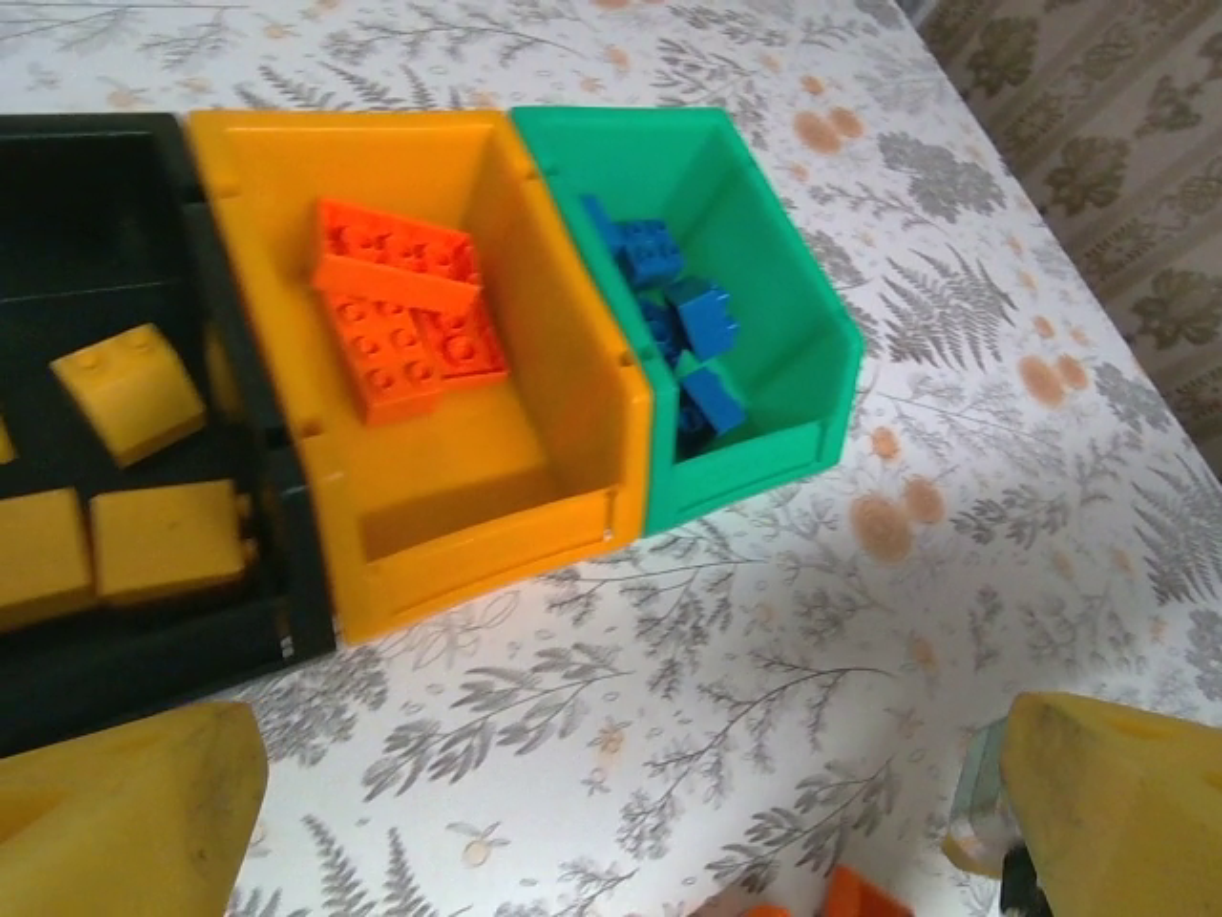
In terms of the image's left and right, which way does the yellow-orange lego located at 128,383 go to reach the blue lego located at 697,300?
right
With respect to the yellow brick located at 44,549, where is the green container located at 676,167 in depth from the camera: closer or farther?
farther
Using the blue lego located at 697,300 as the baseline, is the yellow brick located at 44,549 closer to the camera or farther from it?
closer
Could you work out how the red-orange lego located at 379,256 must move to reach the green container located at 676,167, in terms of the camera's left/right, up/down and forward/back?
right 12.5 centimetres, then up 6.8 centimetres, then forward 8.1 centimetres
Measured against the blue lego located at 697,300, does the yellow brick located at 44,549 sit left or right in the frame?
left
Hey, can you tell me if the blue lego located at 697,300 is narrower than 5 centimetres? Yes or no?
yes
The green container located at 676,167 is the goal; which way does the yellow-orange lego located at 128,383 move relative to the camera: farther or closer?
farther
